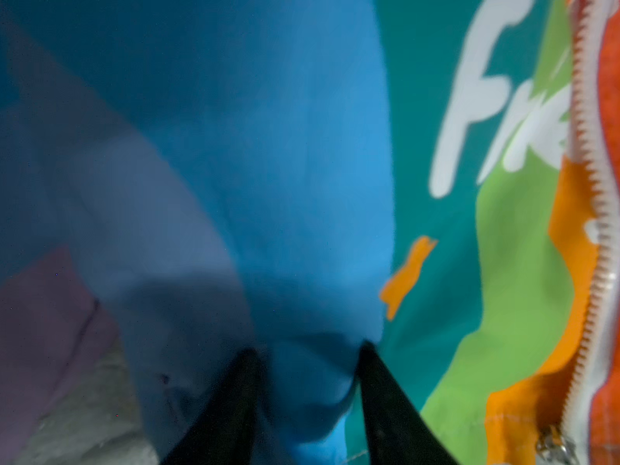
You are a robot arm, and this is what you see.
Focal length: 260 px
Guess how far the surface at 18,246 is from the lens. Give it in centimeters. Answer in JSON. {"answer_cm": 8.4}
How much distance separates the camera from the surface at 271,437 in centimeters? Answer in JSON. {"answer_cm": 10.0}
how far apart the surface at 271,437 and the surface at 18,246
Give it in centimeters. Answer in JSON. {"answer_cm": 10.5}
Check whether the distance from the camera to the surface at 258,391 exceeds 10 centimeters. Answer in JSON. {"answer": false}
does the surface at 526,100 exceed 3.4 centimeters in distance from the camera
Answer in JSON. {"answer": true}
